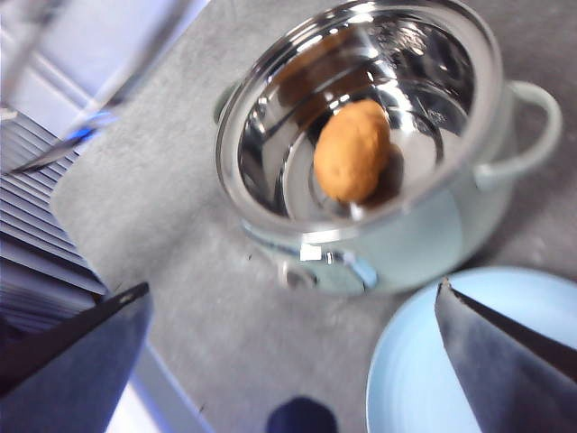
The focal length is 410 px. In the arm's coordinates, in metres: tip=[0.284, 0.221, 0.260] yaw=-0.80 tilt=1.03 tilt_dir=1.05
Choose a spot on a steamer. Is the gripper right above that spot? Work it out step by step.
Steamer: pixel (424, 244)
Going straight down, the gripper lands at: (420, 410)
Error right in the picture ≈ 0.033 m
Error up in the picture ≈ 0.095 m
Picture right, in the arm's axes = (cos(yaw), sin(yaw)) = (cos(-0.80), sin(-0.80)) = (0.697, -0.717)
Picture up, in the arm's axes = (-sin(yaw), cos(yaw)) = (0.717, 0.697)
Move = error right × picture right + error up × picture up = 0.033 × (0.697, -0.717) + 0.095 × (0.717, 0.697) = (0.091, 0.043) m
New position = tip + move = (0.284, 0.221) + (0.091, 0.043) = (0.375, 0.264) m
Distance to move = √(0.091² + 0.043²) = 0.101 m
Lined up (within 0.02 m)? 0.101 ≥ 0.02, so no
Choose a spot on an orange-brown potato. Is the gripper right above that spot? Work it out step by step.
Orange-brown potato: pixel (351, 149)
Going straight down, the gripper lands at: (420, 410)
Error right in the picture ≈ -0.009 m
Error up in the picture ≈ 0.186 m
Picture right, in the arm's axes = (cos(yaw), sin(yaw)) = (cos(-0.80), sin(-0.80)) = (0.697, -0.717)
Picture up, in the arm's axes = (-sin(yaw), cos(yaw)) = (0.717, 0.697)
Move = error right × picture right + error up × picture up = -0.009 × (0.697, -0.717) + 0.186 × (0.717, 0.697) = (0.127, 0.136) m
New position = tip + move = (0.284, 0.221) + (0.127, 0.136) = (0.411, 0.357) m
Distance to move = √(0.127² + 0.136²) = 0.186 m
Lined up (within 0.02 m)? 0.186 ≥ 0.02, so no
